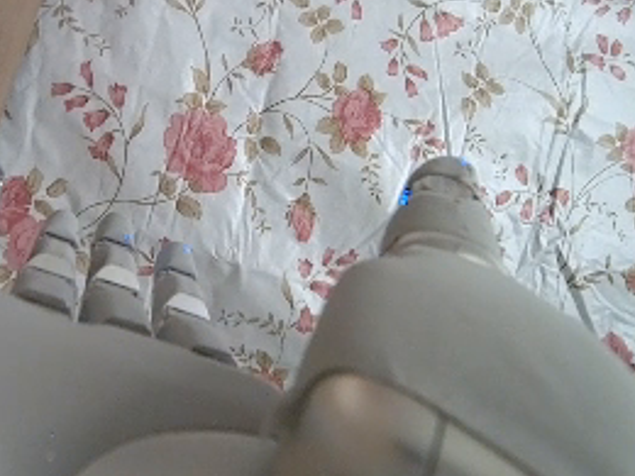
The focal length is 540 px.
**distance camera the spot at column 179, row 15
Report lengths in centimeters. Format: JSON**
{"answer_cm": 55.1}

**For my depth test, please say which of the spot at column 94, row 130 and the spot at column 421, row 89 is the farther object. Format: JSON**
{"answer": "spot at column 421, row 89"}

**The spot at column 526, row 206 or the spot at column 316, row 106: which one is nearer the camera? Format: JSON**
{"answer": "spot at column 316, row 106"}

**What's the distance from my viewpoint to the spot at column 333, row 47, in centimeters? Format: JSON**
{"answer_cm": 62.1}

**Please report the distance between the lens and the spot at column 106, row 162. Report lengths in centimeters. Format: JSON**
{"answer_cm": 52.1}

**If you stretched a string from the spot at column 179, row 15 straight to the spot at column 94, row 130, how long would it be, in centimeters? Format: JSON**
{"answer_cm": 14.8}

